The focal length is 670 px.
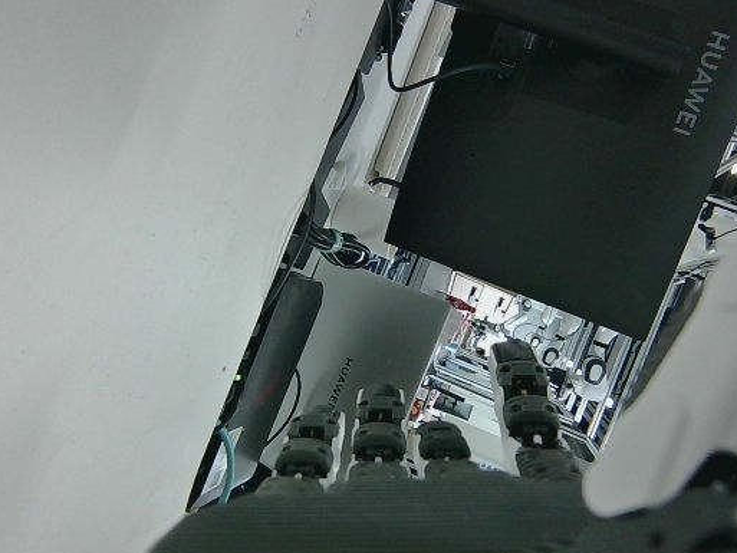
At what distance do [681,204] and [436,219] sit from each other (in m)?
0.257

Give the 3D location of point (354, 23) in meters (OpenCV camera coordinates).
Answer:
(-0.011, -0.191, 0.508)

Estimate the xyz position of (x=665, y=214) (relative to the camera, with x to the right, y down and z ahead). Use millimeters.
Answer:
(302, -63, 670)

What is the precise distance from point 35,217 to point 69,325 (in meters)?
0.067

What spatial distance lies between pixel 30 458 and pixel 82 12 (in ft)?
0.681

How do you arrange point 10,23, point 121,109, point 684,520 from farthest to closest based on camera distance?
1. point 121,109
2. point 10,23
3. point 684,520

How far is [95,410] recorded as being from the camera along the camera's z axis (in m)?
0.362

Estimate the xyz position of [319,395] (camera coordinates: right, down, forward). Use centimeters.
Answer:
(-6.6, 16.3, 90.8)

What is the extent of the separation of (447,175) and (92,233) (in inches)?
20.06

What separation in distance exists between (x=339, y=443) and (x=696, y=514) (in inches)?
5.87

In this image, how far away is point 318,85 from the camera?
0.485m

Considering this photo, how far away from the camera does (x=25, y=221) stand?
25.9 cm

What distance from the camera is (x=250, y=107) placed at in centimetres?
39.9

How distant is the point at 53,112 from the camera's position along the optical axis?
9.95 inches

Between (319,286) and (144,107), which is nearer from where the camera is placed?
(144,107)

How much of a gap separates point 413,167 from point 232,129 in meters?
0.405

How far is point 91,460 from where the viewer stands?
1.236ft

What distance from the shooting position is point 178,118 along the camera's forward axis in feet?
1.090

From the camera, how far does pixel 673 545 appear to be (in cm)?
7.0

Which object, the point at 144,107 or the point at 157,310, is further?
the point at 157,310

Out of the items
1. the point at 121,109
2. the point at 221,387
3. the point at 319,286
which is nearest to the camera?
the point at 121,109

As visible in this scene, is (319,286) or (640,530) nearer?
(640,530)

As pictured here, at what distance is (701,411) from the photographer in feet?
0.246
